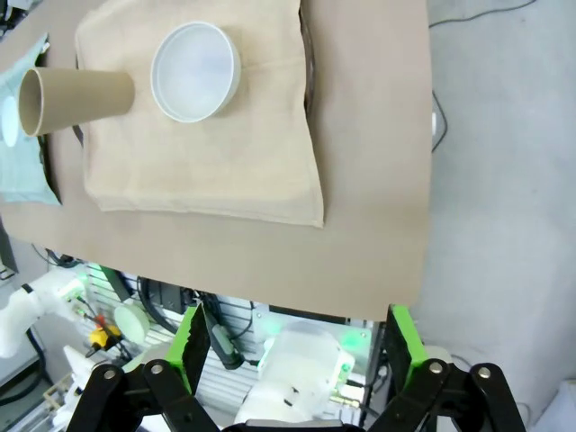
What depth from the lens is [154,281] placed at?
73.0cm

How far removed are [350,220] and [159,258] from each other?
318 millimetres

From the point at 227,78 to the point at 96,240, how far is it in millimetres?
420

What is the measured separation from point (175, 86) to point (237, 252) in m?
0.233

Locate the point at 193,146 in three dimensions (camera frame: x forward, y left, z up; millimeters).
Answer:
(409, 126, 100)

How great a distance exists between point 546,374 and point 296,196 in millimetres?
1755

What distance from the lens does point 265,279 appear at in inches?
17.28

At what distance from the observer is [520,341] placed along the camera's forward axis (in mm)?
1190

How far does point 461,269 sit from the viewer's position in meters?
1.214

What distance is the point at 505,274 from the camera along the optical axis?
1.144 metres

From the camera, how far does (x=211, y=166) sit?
1.332 feet

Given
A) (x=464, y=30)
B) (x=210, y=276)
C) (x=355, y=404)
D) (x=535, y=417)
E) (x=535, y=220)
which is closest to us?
(x=210, y=276)

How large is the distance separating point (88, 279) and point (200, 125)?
29.68 inches

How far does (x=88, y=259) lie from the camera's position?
0.597 m

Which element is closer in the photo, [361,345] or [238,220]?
[238,220]

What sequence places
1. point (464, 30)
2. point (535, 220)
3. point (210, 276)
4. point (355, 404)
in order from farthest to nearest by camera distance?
point (535, 220) → point (464, 30) → point (355, 404) → point (210, 276)

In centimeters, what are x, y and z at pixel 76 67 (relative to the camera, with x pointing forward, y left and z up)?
(45.0, 38.1, 27.8)

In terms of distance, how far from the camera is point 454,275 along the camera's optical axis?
1234mm

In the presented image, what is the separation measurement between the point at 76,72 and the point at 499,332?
65.83 inches

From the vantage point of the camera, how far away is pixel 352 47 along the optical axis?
30.6 centimetres

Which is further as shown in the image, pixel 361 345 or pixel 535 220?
pixel 535 220

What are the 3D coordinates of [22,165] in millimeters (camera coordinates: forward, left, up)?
(603, 656, 141)

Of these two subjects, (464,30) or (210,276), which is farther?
(464,30)
